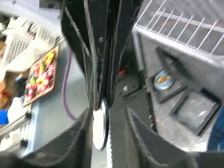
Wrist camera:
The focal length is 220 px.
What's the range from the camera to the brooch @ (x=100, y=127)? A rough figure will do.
~0.15 metres.

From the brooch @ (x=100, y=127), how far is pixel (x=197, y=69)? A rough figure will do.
~0.33 metres.

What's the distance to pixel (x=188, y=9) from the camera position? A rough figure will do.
~0.48 metres.

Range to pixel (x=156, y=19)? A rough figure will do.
~0.54 metres.

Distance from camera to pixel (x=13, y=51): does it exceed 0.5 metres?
Yes.

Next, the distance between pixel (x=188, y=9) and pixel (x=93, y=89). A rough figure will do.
~0.41 metres.

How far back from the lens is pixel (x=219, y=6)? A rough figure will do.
~0.42 metres.

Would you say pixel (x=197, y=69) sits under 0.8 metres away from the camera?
Yes.

